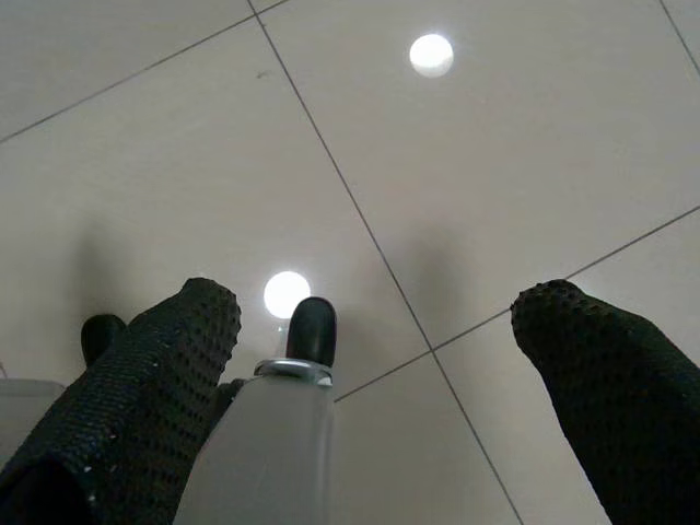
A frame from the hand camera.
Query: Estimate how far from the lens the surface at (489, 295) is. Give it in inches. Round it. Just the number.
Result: 25
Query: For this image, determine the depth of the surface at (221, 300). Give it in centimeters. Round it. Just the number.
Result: 9
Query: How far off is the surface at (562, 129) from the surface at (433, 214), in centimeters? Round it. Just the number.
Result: 22
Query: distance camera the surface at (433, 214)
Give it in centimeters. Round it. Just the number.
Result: 63
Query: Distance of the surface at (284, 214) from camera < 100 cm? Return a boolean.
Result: True
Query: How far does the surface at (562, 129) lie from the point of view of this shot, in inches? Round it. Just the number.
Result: 25
